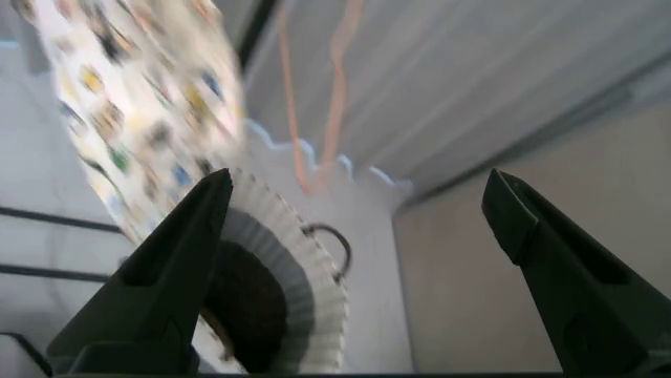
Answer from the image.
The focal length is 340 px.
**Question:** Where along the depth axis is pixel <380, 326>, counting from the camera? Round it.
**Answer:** 1.3 m

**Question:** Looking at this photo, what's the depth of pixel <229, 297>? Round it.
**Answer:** 1.0 m

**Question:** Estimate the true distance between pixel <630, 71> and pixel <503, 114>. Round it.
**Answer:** 0.4 m

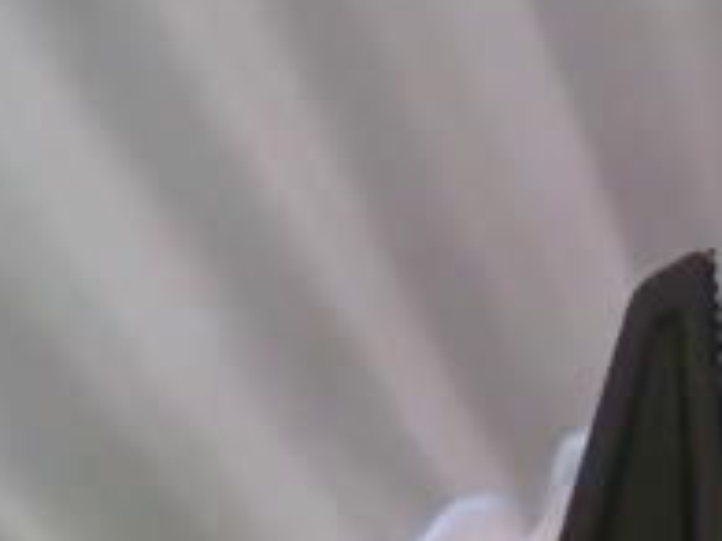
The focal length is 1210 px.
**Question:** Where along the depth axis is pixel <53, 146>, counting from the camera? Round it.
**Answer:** 1.1 m

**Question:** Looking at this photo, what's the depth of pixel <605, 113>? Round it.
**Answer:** 1.2 m

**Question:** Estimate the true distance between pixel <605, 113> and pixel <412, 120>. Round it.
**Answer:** 0.2 m

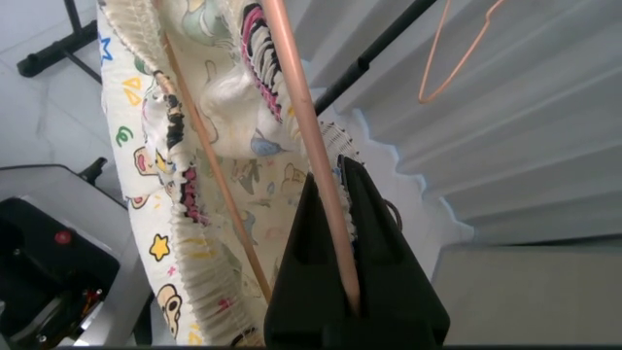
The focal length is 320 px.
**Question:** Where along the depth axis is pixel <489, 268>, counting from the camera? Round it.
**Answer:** 1.3 m

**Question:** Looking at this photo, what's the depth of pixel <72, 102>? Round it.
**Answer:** 1.0 m

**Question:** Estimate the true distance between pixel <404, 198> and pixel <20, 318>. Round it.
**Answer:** 1.4 m

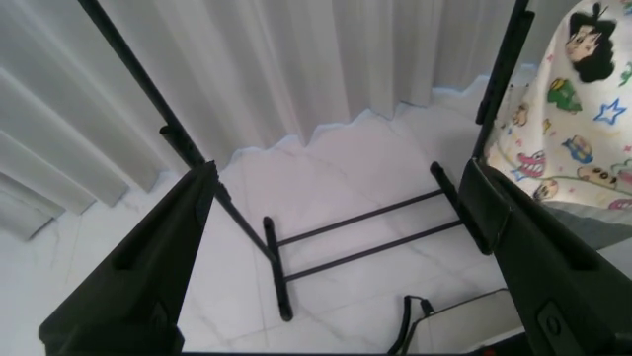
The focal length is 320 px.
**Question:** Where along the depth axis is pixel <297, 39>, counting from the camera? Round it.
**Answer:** 1.2 m

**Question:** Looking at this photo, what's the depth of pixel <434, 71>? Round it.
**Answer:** 1.4 m

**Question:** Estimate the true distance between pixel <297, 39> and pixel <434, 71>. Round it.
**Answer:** 0.6 m

